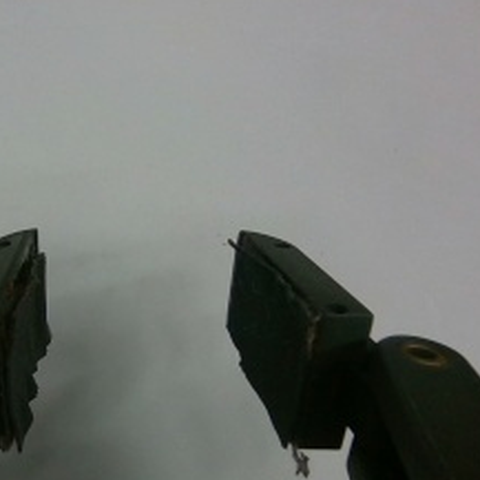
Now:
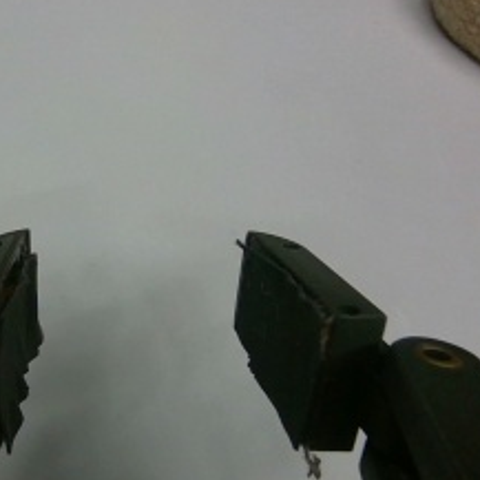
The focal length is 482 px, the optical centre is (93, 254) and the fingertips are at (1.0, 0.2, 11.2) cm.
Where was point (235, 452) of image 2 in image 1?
[227, 443]
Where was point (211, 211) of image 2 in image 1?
[221, 200]
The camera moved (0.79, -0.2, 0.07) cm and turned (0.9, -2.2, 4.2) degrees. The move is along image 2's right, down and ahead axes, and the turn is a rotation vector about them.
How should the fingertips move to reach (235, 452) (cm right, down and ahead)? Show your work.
In image 1: (227, 443)
Lens distortion: small
Corrected for the turn = (227, 443) rotated by (-0.9, 2.2, -4.2) degrees = (262, 443)
Shift in x = 262 − 235 = 27 px
Pixels from centre = 262 − 93 = 169 px
Depth = (focal length × move right − pixels from centre × move ahead) / shift = (482 × 0.79 − 169 × 0.07) / 27 = (380.78 − 11.83) / 27 = 368.95 / 27 = 13.7 cm
Right of the camera = (x − centre x) × depth / focal length = (235 − 93) × 13.7 / 482 = 4.0 cm
Down from the camera = (y − centre y) × depth / focal length = (452 − 254) × 13.7 / 482 = 5.6 cm
Offset = (right, down, depth) − fingertips = (4.0, 5.6, 13.7) − (1.0, 0.2, 11.2) = (3.0, 5.4, 2.5) cm
Between the fingers? no
